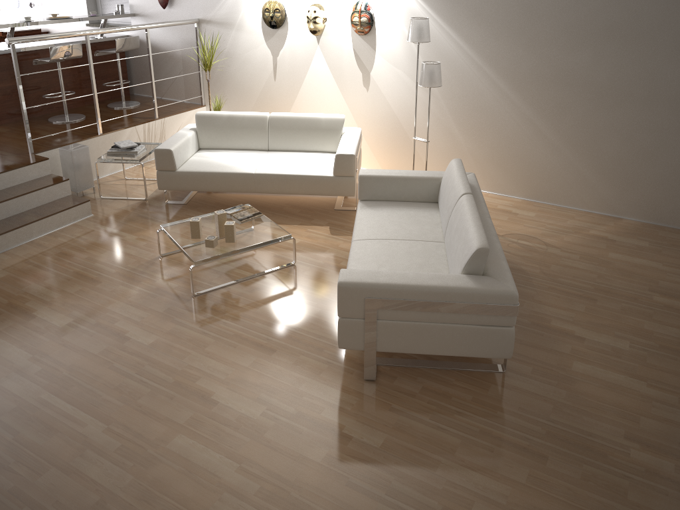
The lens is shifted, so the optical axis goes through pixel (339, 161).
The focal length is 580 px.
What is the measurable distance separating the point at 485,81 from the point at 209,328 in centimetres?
330

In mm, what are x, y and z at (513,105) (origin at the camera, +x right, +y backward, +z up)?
(1576, -5277, 515)

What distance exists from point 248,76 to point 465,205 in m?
3.97

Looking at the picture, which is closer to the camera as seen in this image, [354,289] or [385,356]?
[354,289]

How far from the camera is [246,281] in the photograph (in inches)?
160

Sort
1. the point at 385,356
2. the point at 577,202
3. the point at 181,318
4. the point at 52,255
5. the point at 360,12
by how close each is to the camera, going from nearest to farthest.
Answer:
the point at 385,356, the point at 181,318, the point at 52,255, the point at 577,202, the point at 360,12

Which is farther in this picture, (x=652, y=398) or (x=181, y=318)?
(x=181, y=318)

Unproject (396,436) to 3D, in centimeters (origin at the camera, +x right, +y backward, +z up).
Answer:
(26, -271, -128)

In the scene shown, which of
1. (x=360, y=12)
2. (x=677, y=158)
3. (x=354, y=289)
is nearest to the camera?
(x=354, y=289)

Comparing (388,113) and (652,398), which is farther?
(388,113)

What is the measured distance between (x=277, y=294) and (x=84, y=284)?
1361mm

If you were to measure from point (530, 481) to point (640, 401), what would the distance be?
2.79 feet

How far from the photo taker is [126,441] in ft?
8.81

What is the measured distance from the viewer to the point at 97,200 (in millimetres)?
5475

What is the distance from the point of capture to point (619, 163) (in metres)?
4.95

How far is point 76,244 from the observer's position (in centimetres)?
461

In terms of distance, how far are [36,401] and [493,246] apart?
253 centimetres

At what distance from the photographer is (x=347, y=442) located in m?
2.68

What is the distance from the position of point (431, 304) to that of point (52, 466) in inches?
73.3

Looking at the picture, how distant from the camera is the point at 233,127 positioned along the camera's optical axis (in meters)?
5.61

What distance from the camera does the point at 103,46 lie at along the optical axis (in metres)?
7.31

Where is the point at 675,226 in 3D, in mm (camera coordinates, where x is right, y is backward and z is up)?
(2803, -4865, -542)

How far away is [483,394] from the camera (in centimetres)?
298
